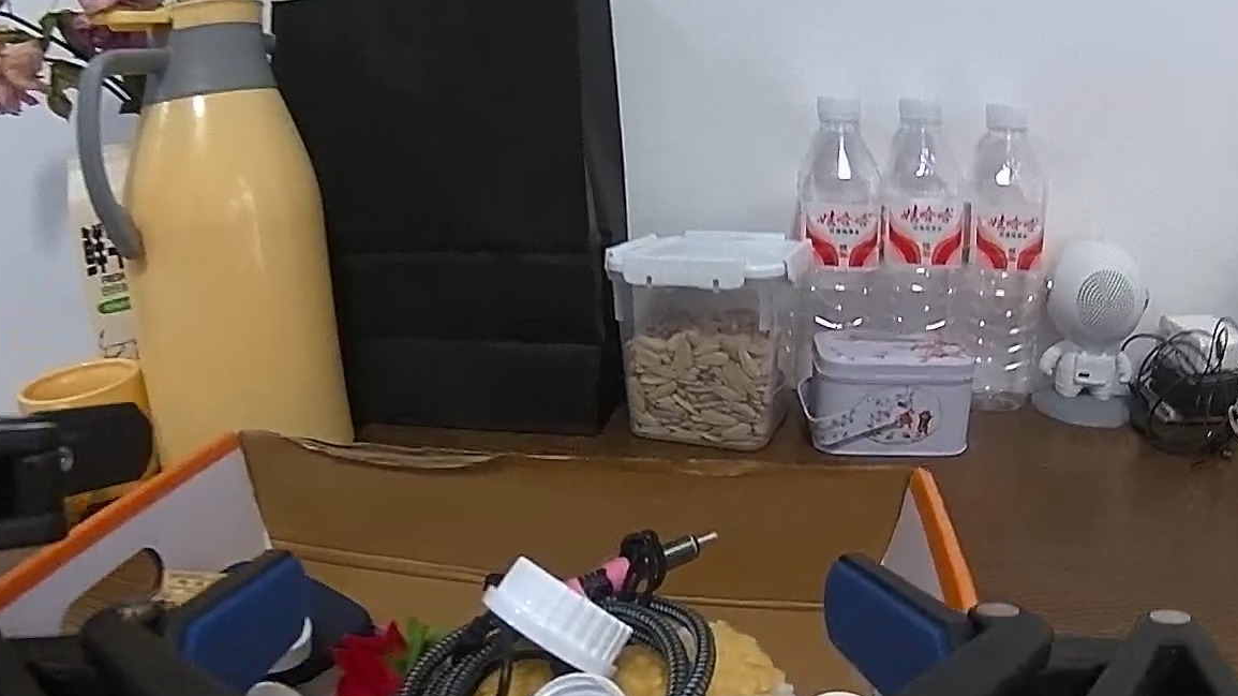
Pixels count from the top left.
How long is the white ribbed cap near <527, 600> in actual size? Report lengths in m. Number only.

0.036

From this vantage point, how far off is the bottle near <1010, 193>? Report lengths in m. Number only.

0.496

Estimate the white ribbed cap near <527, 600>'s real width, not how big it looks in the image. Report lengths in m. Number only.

0.017

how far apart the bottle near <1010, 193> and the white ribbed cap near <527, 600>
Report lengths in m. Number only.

0.477

